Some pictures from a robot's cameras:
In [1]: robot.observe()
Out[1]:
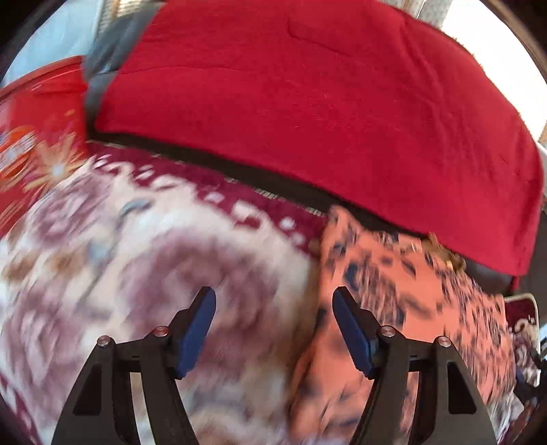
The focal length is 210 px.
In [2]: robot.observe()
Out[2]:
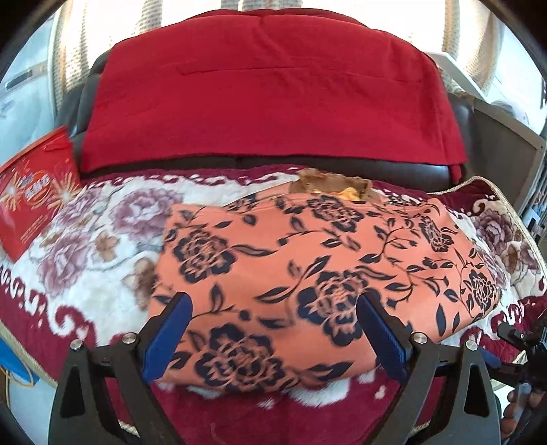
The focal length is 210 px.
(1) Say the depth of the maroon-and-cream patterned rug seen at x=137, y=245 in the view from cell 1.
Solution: 15.6 cm
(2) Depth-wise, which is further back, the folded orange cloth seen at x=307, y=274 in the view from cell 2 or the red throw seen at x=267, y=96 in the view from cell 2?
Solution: The red throw
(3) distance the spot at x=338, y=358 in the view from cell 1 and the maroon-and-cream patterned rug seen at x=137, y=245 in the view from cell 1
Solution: 18.7 cm
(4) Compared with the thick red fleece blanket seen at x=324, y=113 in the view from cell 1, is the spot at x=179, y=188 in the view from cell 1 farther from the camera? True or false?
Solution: False
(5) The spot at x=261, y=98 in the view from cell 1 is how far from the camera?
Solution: 26.3 cm
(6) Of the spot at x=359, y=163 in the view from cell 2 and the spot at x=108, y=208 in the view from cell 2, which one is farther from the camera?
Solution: The spot at x=359, y=163 in the view from cell 2
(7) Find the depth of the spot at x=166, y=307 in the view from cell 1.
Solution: 13.8 cm
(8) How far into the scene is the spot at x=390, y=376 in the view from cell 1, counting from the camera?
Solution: 4.7 cm
